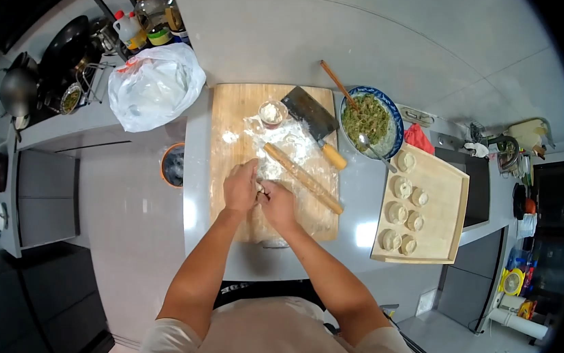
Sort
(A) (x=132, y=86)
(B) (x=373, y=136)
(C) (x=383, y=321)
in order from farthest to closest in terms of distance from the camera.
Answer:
(B) (x=373, y=136), (A) (x=132, y=86), (C) (x=383, y=321)

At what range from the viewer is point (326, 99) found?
1.992 feet

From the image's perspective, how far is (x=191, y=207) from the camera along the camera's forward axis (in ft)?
1.788

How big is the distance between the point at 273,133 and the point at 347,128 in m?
0.227

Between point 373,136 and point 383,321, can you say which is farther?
point 373,136

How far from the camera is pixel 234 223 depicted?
0.462 metres

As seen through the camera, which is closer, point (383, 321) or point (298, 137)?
point (383, 321)

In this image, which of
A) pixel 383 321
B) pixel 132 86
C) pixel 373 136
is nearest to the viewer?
pixel 383 321

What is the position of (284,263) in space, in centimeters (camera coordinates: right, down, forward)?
(1.0, 25.2, 57.1)

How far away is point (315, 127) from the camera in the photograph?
58.6 cm

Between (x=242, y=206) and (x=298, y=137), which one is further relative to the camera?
(x=298, y=137)

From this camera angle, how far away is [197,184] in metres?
0.548

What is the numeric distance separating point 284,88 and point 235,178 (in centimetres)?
31.0

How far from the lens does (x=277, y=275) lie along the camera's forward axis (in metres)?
0.572

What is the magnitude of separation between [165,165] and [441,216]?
1.396 m

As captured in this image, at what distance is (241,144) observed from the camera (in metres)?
0.561

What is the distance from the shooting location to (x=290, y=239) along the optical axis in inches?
17.90

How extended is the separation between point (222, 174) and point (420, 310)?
94.70 inches

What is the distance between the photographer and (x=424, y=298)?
1.539 metres

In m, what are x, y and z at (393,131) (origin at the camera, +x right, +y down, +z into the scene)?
(0.370, -0.151, 0.614)

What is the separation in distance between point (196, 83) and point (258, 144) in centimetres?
24.0

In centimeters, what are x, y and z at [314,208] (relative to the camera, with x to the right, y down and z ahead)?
(9.0, 8.8, 57.0)

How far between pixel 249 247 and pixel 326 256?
0.231 m
